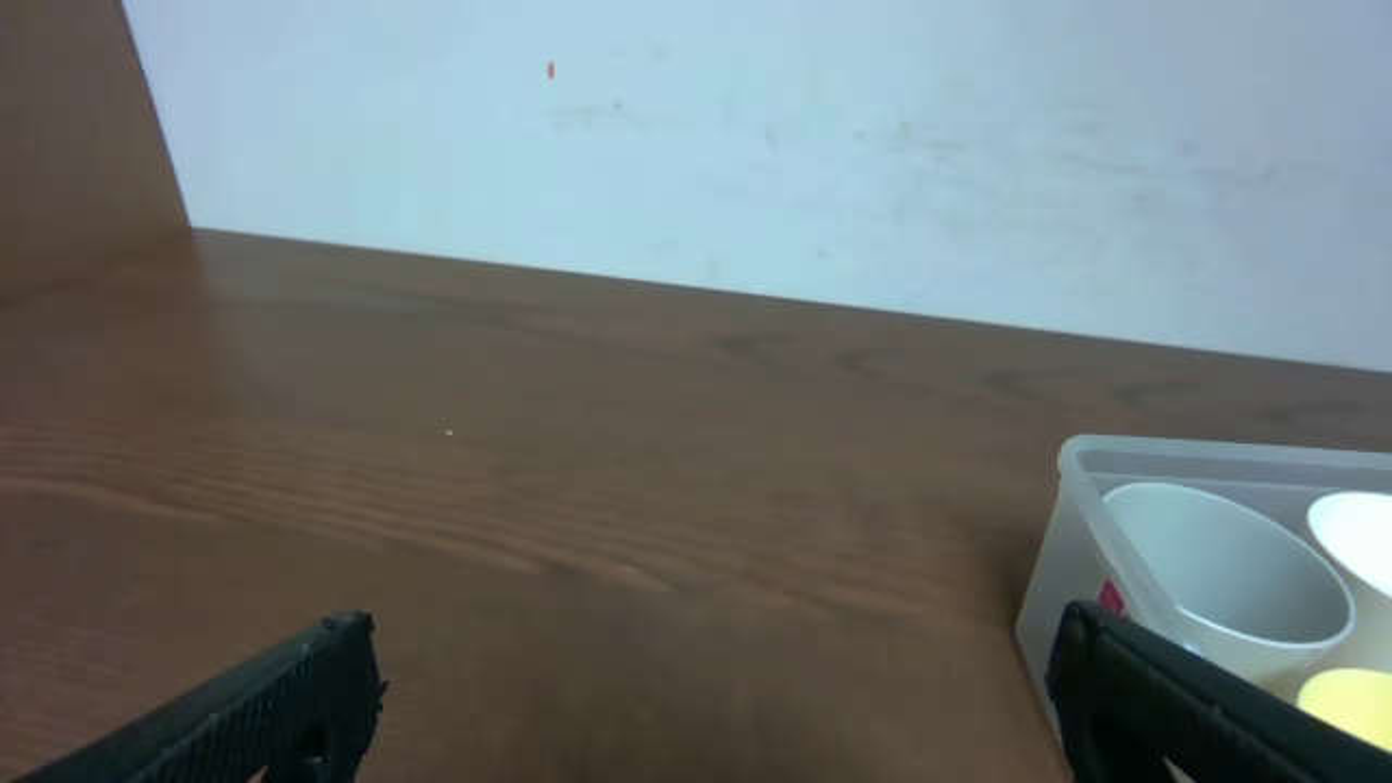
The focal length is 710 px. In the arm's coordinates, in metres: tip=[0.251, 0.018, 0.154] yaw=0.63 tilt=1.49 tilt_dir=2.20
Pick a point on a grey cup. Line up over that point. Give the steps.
Grey cup: at (1219, 577)
Going straight down, the gripper lands: below the image
Gap right in the image ≈ 0.206 m
Gap up in the image ≈ 0.127 m
Image right, in the arm's axes = (cos(yaw), sin(yaw)) = (cos(0.63), sin(0.63)) = (0.808, 0.589)
Image up, in the arm's axes = (-sin(yaw), cos(yaw)) = (-0.589, 0.808)
Move = gap right × image right + gap up × image up = 0.206 × (0.808, 0.589) + 0.127 × (-0.589, 0.808) = (0.092, 0.224) m
Target = tip + move = (0.251, 0.018) + (0.092, 0.224) = (0.343, 0.242) m
Length of the move = √(0.092² + 0.224²) = 0.242 m
Lined up to begin with (within 0.02 m)? 0.242 ≥ 0.02, so no
